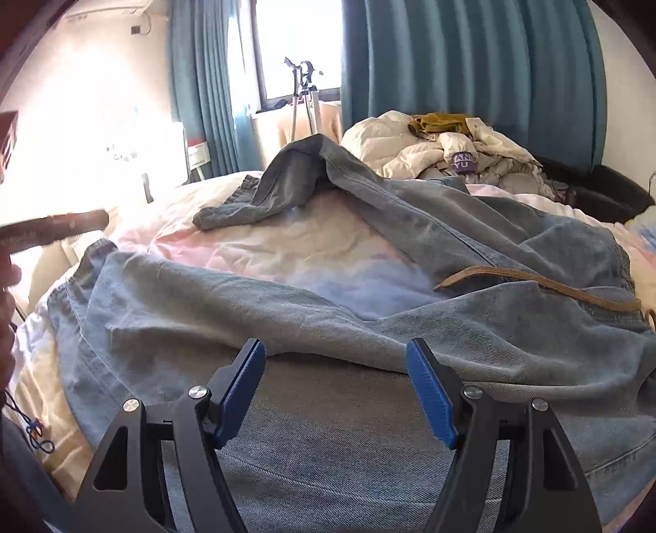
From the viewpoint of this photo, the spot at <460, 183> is three hundred fifty-one millimetres away.
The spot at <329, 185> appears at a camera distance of four hundred twenty-four millimetres.
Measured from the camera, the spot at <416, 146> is eight hundred eighty-two millimetres away.
